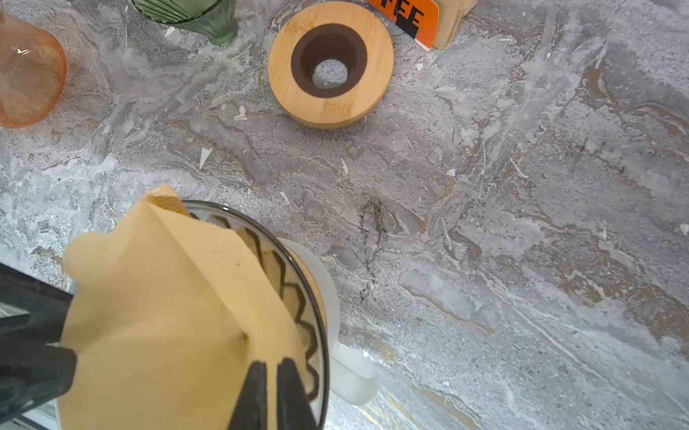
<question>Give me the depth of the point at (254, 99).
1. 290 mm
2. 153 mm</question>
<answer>1</answer>
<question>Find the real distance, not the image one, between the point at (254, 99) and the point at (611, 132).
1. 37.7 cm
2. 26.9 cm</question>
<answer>2</answer>
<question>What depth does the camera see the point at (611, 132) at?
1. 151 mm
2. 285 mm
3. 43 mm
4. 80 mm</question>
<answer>2</answer>
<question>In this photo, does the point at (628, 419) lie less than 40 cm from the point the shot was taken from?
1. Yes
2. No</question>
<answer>1</answer>
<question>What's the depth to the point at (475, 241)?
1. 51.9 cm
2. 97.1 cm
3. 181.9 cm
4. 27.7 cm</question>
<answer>4</answer>
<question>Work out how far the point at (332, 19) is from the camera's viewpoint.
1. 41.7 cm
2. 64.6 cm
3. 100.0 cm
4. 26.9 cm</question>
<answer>4</answer>
